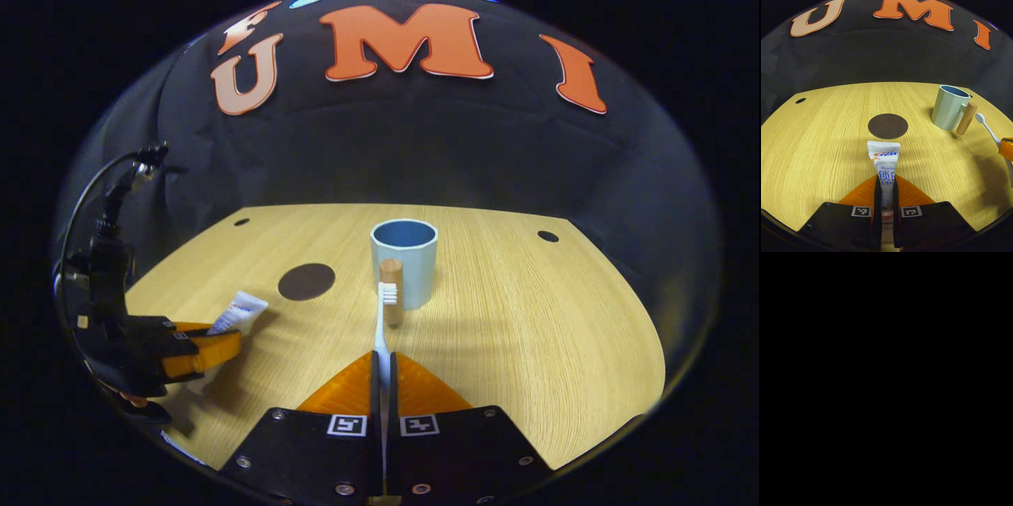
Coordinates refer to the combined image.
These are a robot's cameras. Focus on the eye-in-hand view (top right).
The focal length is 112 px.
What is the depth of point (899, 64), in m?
0.428
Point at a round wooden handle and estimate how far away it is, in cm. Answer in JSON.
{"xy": [967, 118], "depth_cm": 16.4}
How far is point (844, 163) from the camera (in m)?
0.168
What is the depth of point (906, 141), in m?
0.208
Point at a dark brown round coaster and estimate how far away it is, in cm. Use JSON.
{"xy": [888, 126], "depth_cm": 23.8}
